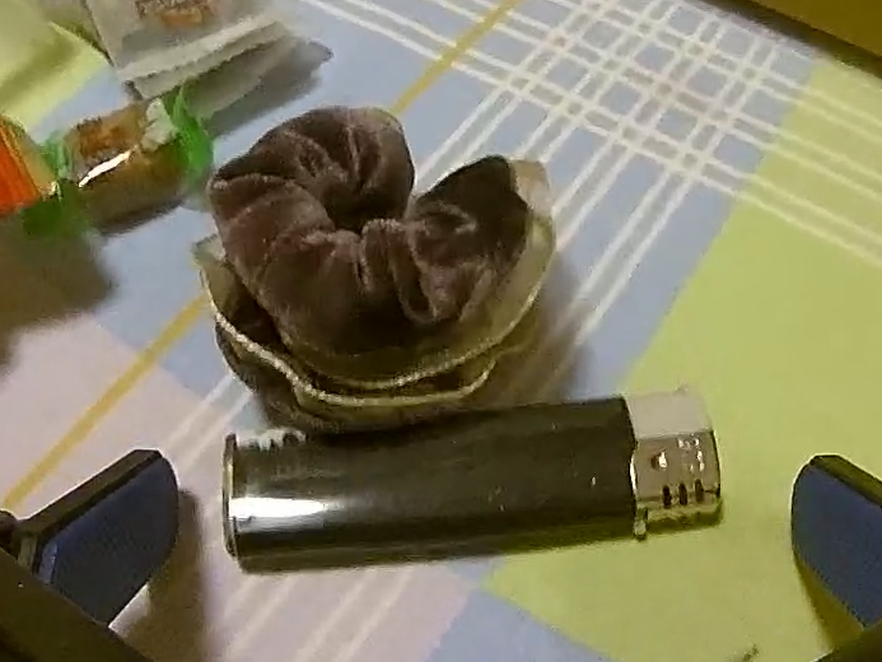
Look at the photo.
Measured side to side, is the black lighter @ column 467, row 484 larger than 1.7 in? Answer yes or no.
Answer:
no
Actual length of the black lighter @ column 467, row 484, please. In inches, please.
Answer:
3 in
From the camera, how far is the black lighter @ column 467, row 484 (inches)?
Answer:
6 in
